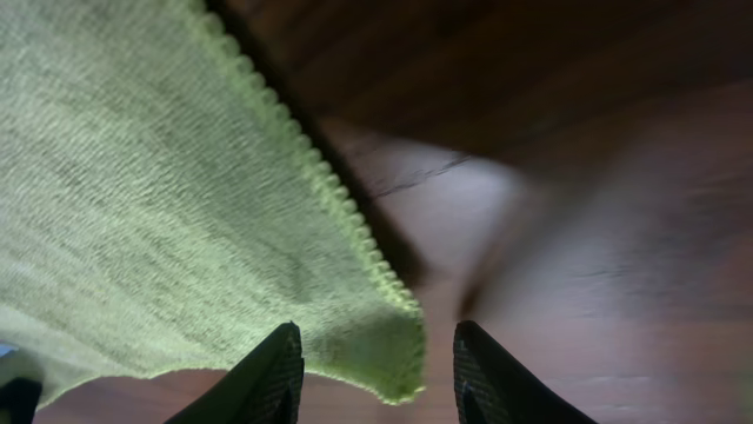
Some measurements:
Relative to my fingertips, how far to the side is the green cloth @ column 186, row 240? (in cm)
left 4.6
From where this photo was taken, how far away is the green cloth? (in cm) Digits only.
9.5
In the eye-in-hand camera, how far vertically is the green cloth from the gripper's approach line? (in cm)
up 2.5
